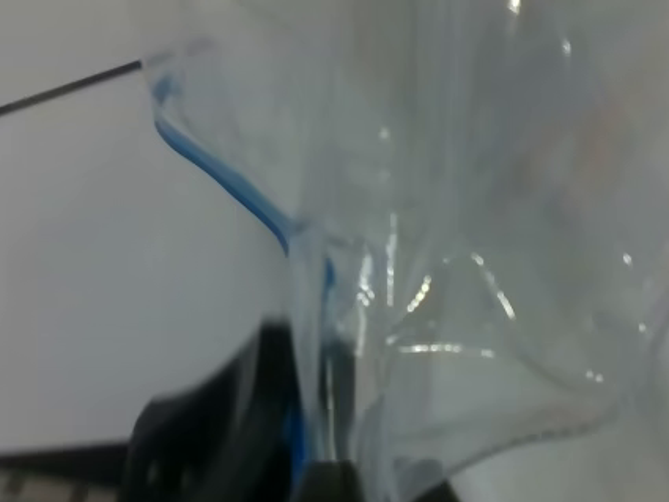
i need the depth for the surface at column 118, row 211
23.9in.
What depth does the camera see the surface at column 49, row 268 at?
24.0in.
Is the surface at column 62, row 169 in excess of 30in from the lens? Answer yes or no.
No.
